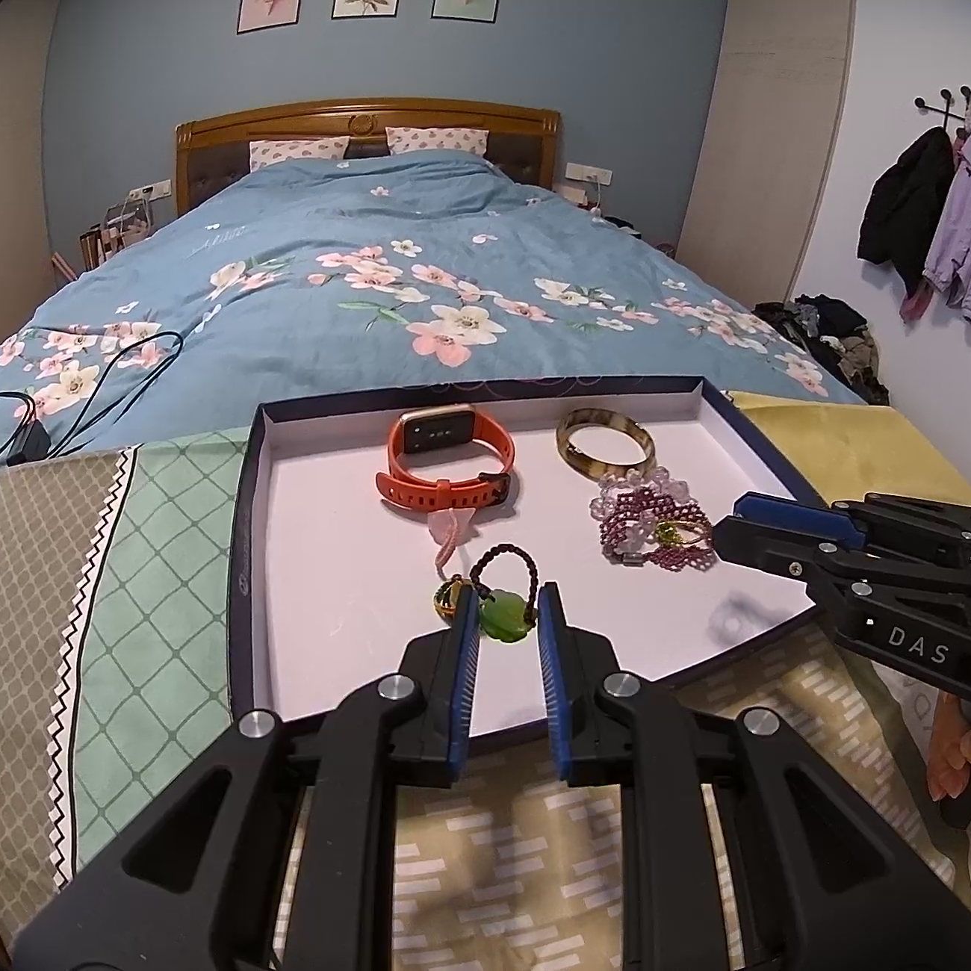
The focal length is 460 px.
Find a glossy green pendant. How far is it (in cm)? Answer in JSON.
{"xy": [502, 615], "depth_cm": 12.5}
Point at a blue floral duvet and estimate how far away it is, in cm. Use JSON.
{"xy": [320, 278], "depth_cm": 53.6}
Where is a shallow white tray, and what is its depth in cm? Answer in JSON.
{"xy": [336, 581], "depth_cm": 18.5}
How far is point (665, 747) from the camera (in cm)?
6.2
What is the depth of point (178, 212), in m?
1.449
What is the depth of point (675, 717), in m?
0.069
